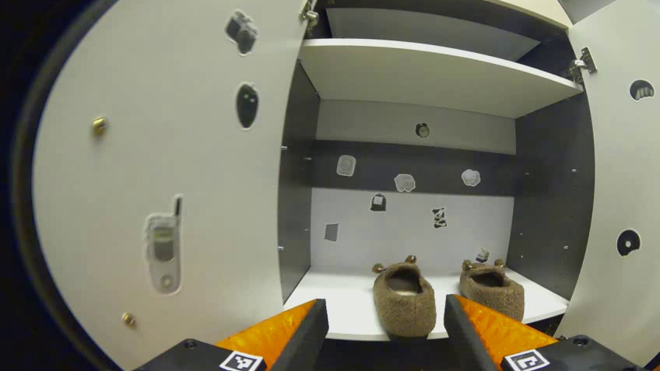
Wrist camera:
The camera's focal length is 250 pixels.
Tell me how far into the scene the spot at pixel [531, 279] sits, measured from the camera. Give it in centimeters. 38.6
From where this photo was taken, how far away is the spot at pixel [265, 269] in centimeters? 27.3
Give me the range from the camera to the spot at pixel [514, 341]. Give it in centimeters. 6.7
